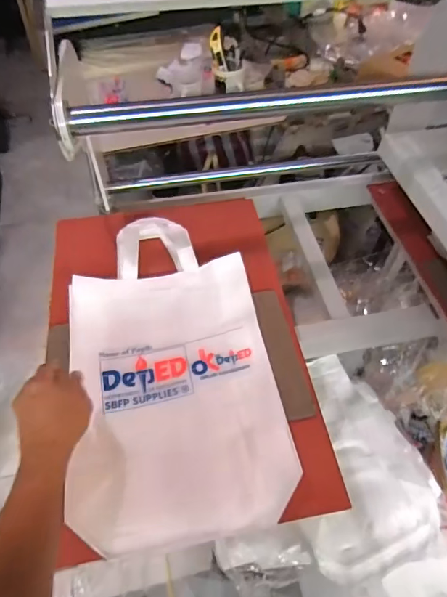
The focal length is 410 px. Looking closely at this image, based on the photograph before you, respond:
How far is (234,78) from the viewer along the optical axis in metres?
1.08

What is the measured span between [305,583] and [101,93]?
61.21 inches

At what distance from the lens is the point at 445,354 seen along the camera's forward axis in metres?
1.02

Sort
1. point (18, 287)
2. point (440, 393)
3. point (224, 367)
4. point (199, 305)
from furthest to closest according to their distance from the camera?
point (18, 287) → point (440, 393) → point (199, 305) → point (224, 367)

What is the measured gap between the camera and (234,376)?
605mm

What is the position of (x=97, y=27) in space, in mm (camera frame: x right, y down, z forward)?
(-408, -876, 1318)

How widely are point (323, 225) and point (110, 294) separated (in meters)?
1.17

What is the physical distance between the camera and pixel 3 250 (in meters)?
1.91

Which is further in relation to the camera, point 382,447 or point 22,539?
point 382,447

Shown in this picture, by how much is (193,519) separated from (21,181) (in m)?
2.34

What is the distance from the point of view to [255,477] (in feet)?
1.70

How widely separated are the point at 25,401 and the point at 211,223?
50.7 centimetres

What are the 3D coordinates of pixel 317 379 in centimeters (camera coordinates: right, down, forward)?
(23.9, 20.6, 103.7)

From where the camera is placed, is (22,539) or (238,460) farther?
(238,460)

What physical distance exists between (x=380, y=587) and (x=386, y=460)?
0.53 meters

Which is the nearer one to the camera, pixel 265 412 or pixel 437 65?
pixel 265 412

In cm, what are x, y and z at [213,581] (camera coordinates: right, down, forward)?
(-2.8, 80.1, 115.3)

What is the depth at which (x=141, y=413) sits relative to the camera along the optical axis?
1.882 ft

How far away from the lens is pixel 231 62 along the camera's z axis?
1.08 metres

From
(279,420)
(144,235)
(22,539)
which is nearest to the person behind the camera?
(22,539)

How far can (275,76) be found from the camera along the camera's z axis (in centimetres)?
126.8

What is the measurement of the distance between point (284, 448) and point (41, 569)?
0.984 ft

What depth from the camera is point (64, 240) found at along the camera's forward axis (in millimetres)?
803
